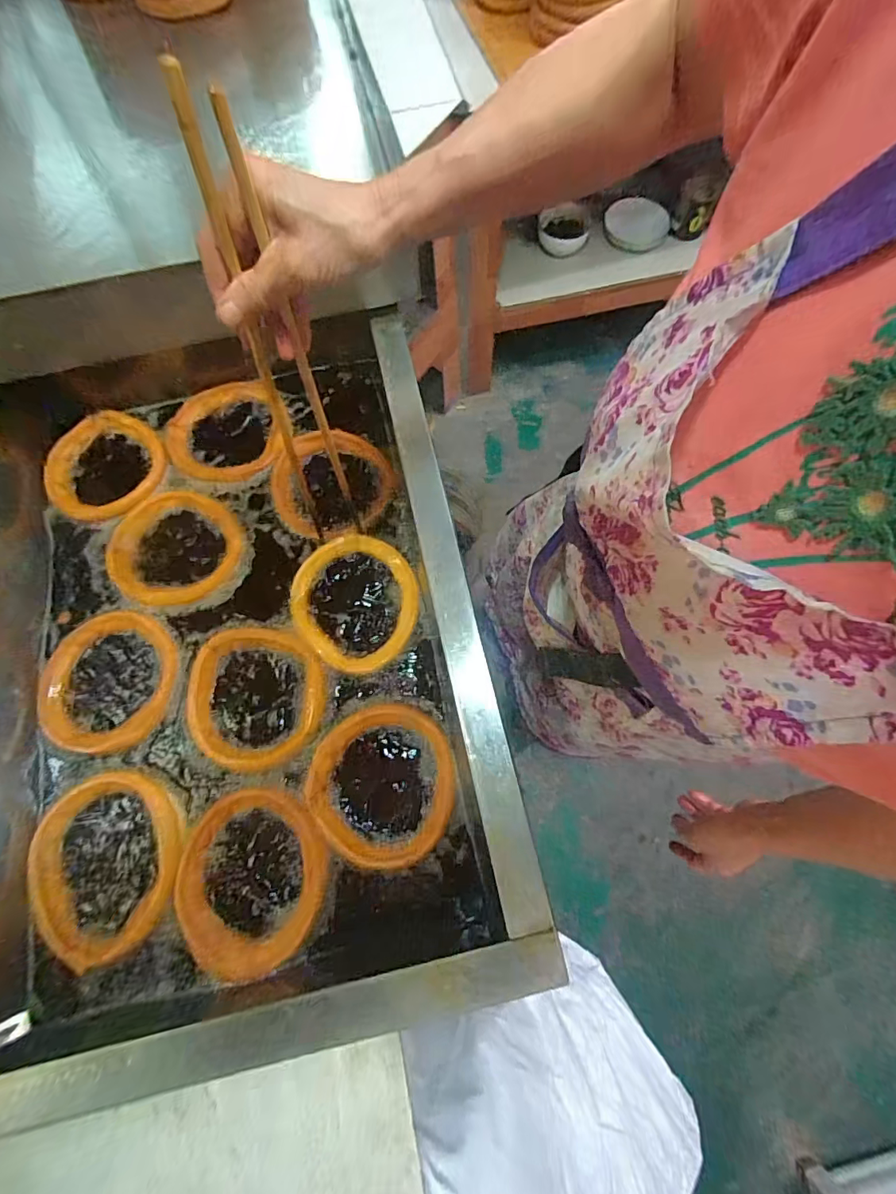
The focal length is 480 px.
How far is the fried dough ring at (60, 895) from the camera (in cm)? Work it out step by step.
Edge pixels: (106, 771), (106, 966)
Real size ~ 21.1 cm
Apparent size = 966 - 771 = 195 px
Distance from the camera = focal length * real size / apparent size = 480 * 21.1 / 195 = 51.9 cm
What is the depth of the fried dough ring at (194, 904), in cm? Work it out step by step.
Edge pixels: (253, 786), (253, 982)
Real size ~ 20.6 cm
Apparent size = 982 - 786 = 196 px
Distance from the camera = focal length * real size / apparent size = 480 * 20.6 / 196 = 50.4 cm
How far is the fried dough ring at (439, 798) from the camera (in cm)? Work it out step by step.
Edge pixels: (382, 702), (381, 872)
Real size ~ 18.7 cm
Apparent size = sqrt((382 - 381)**2 + (872 - 702)**2) = 170 px
Distance from the camera = focal length * real size / apparent size = 480 * 18.7 / 170 = 52.8 cm
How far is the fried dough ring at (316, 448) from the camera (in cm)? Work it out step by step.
Edge pixels: (269, 484), (396, 484)
Real size ~ 17.1 cm
Apparent size = 396 - 269 = 127 px
Distance from the camera = focal length * real size / apparent size = 480 * 17.1 / 127 = 64.6 cm
